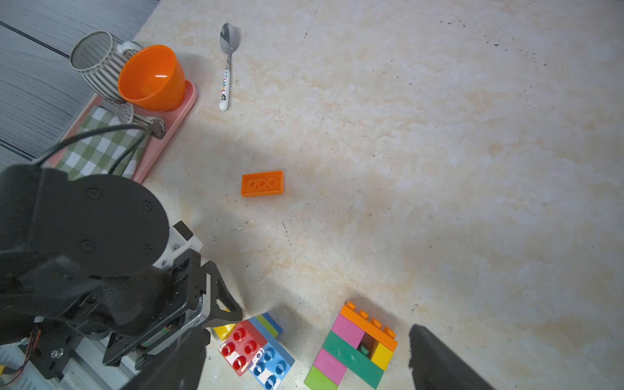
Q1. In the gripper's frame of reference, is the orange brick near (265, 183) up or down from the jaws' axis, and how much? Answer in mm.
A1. down by 27 millimetres

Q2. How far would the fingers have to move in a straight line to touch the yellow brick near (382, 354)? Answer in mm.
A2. ~170 millimetres

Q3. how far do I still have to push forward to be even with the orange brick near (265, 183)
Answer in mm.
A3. ~239 millimetres

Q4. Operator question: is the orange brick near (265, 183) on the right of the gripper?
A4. no

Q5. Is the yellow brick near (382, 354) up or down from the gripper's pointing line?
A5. down

